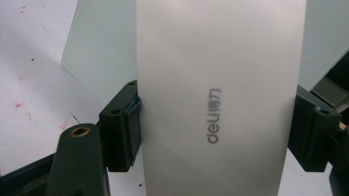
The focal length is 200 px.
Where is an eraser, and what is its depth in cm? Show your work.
Pixel: (214, 68)
Endpoints: (138, 85), (296, 85)
Size in the image = 296 − 138 = 158 px
Physical size ≈ 6.5 cm
Distance = focal length × physical size / size in the image = 200 × 6.5 / 158 = 8.2 cm
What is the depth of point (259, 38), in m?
0.08
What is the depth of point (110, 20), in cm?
16.9
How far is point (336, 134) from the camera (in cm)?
7.1
